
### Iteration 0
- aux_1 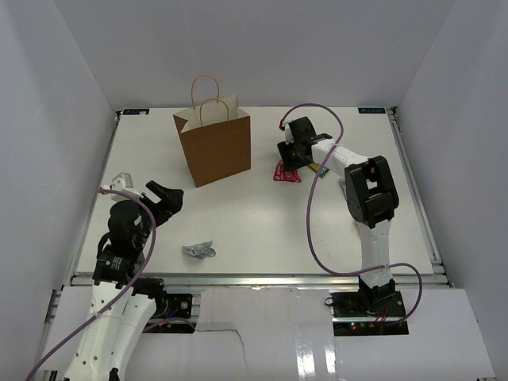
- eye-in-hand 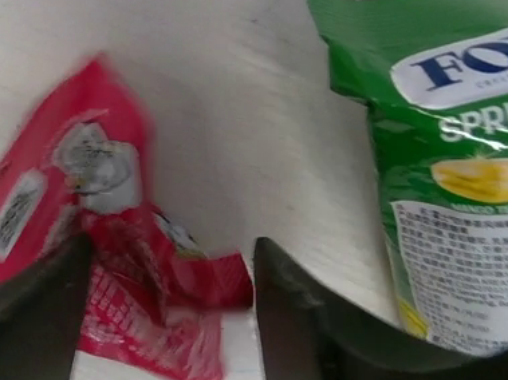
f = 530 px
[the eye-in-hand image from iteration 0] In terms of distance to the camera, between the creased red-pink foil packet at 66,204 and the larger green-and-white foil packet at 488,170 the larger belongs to the creased red-pink foil packet.

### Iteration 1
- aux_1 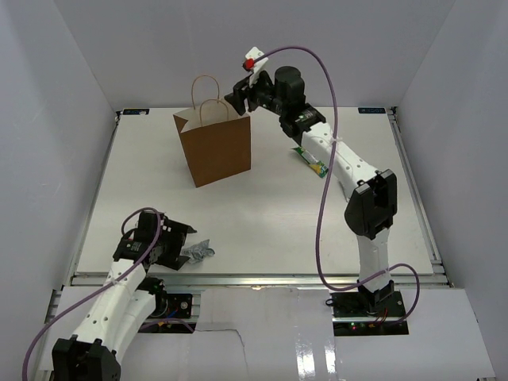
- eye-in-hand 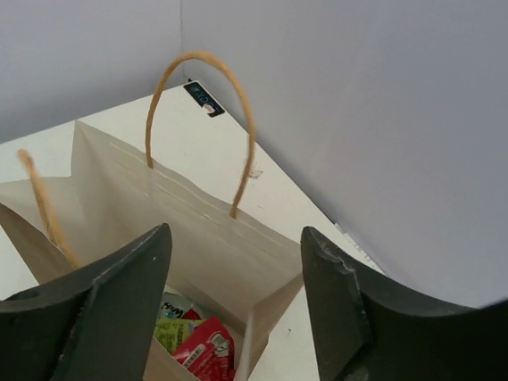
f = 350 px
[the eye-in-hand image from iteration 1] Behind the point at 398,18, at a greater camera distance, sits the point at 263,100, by 9.4 inches.
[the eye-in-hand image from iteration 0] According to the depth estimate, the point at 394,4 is 4.8 inches from the camera.
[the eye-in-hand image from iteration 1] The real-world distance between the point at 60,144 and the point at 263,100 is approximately 14.0 inches.
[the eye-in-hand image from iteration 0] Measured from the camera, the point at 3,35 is 5.4 inches away.
